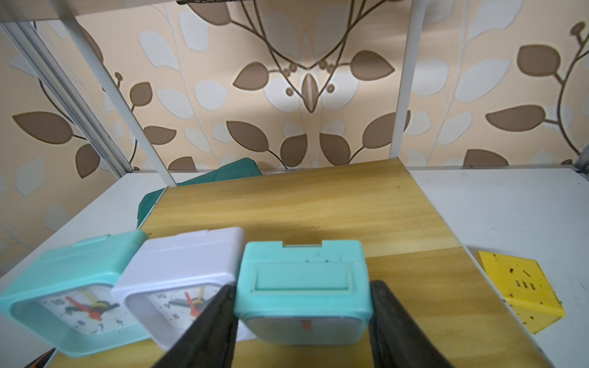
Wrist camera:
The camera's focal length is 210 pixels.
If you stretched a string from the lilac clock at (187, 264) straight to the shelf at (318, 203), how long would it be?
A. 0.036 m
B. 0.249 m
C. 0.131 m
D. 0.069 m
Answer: C
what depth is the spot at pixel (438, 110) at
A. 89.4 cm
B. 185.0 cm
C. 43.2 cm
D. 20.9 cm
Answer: C
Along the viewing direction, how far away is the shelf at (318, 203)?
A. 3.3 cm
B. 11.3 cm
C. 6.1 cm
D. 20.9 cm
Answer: D
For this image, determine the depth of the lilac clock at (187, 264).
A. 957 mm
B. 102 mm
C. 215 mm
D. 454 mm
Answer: B
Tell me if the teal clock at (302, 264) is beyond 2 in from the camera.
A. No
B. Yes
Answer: B
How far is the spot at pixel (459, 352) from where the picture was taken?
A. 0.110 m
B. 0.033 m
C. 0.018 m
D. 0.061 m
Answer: A
